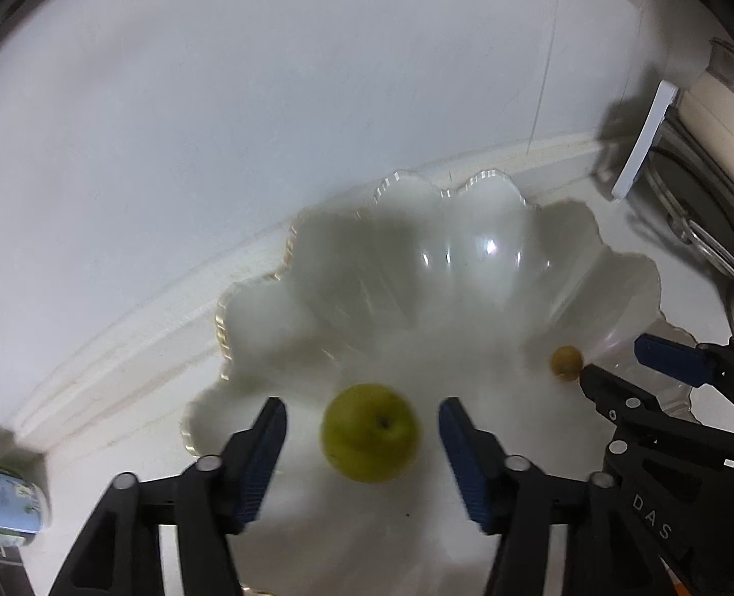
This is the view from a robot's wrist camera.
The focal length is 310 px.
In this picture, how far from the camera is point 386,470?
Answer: Roughly 0.123 m.
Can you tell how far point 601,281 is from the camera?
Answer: Roughly 0.163 m.
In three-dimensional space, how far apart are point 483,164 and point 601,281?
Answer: Roughly 0.126 m.
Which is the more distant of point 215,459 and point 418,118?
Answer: Point 418,118.
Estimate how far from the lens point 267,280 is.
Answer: Roughly 0.156 m.
